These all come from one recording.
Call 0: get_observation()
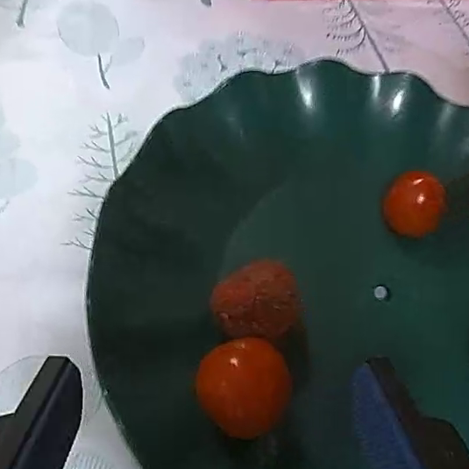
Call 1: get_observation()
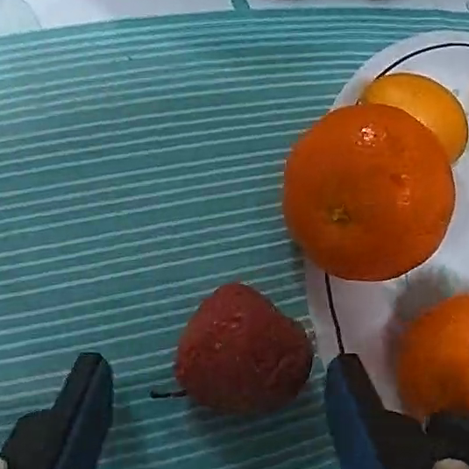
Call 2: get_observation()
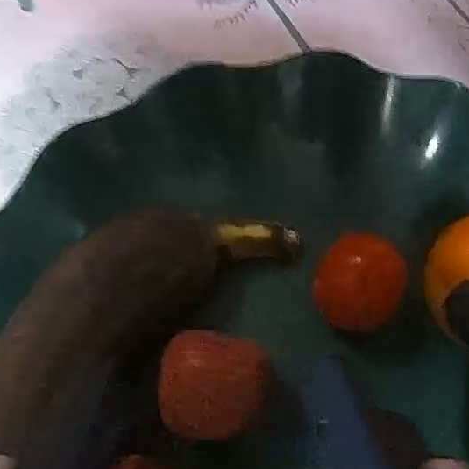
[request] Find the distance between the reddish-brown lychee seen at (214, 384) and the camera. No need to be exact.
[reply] approx. 5 inches
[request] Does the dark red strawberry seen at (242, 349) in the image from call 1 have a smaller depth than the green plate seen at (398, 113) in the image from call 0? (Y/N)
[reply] Y
